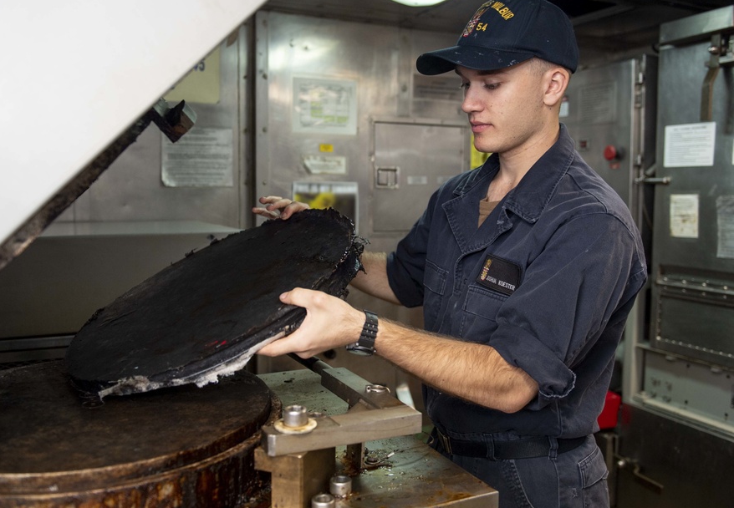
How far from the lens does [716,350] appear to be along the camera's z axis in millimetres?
2701

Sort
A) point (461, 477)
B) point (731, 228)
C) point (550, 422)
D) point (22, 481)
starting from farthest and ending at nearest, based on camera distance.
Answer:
1. point (731, 228)
2. point (550, 422)
3. point (461, 477)
4. point (22, 481)

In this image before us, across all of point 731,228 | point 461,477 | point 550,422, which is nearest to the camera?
point 461,477

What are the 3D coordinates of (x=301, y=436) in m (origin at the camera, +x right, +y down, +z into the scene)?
(-0.10, 0.29, 1.03)

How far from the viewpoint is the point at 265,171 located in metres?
3.06

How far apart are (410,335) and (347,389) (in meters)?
0.19

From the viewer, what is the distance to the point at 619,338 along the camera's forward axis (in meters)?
1.57

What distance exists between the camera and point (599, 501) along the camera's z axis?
155 centimetres

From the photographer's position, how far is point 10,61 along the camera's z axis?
777 millimetres

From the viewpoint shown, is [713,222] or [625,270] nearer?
[625,270]

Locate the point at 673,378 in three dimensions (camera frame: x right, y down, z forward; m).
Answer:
(1.35, 0.55, 2.94)

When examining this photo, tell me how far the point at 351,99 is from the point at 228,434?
2427 millimetres

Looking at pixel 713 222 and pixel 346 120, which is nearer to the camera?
pixel 713 222

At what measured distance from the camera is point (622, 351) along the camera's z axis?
10.4ft

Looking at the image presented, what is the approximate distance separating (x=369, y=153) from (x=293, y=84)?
0.51m

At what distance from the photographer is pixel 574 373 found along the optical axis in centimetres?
141

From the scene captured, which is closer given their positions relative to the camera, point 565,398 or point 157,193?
point 565,398

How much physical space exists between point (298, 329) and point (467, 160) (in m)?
2.62

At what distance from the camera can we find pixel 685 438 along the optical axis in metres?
2.82

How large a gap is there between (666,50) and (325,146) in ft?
5.14

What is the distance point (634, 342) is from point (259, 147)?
1.95m

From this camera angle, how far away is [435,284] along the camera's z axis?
1.75m

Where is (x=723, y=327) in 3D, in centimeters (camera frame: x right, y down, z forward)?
(142, 29, 267)
